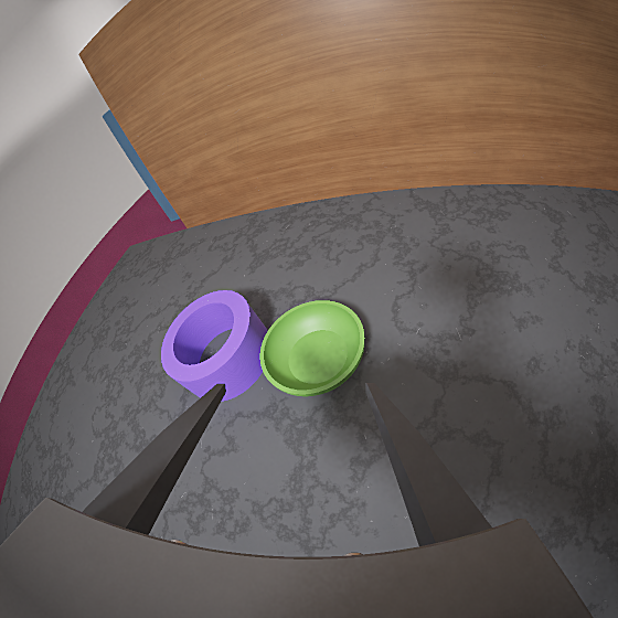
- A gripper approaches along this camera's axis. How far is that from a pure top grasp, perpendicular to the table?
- about 44°
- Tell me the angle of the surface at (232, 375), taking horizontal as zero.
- about 90°
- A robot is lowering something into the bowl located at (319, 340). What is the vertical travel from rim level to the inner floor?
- about 2.2 centimeters
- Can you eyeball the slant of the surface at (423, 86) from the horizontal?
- about 90°
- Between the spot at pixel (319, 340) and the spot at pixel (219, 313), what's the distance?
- about 11.9 centimeters
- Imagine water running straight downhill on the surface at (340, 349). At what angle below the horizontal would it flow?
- about 1°
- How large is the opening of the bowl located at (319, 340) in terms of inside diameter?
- about 9.0 centimeters
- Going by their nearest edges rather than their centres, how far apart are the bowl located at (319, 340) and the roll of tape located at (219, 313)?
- about 0.4 centimeters
